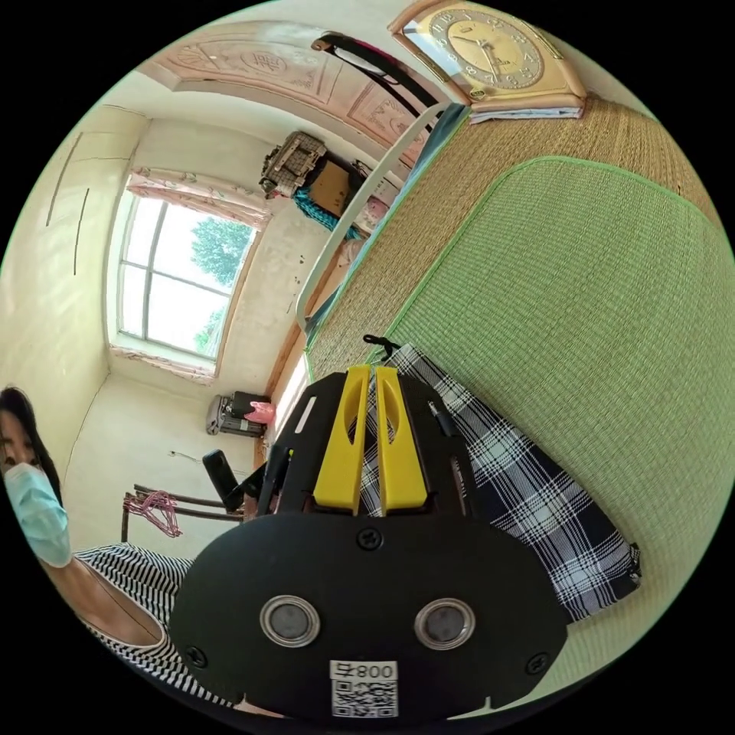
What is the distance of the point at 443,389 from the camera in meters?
0.208

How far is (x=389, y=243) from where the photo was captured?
1.272 ft

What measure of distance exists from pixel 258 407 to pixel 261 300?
150.0 centimetres

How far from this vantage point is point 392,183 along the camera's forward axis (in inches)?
47.53

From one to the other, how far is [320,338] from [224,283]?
2.492 metres

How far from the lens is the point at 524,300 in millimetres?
166

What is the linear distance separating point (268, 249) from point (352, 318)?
2.259 m

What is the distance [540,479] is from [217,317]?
10.549ft

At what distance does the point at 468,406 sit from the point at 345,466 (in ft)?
0.499

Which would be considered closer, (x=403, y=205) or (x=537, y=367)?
(x=537, y=367)

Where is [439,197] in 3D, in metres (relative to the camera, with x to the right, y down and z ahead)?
(0.122, -0.317, 0.298)

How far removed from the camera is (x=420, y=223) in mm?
323

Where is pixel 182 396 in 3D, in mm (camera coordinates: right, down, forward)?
(-3086, 365, 2702)

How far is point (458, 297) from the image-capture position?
23.1 cm

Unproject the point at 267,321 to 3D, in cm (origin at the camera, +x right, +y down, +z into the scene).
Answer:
(-132.9, -68.3, 252.1)

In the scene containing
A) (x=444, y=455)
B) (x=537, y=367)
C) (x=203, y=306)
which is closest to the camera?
(x=444, y=455)

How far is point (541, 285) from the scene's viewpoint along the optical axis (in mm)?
152

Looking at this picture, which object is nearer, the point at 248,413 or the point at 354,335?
the point at 354,335

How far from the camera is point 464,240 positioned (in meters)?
0.238

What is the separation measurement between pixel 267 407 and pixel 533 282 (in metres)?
3.255

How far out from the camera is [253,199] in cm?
145.5

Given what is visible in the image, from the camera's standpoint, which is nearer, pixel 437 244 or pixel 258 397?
pixel 437 244

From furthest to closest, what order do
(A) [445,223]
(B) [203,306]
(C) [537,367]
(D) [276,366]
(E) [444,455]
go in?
(D) [276,366] → (B) [203,306] → (A) [445,223] → (C) [537,367] → (E) [444,455]
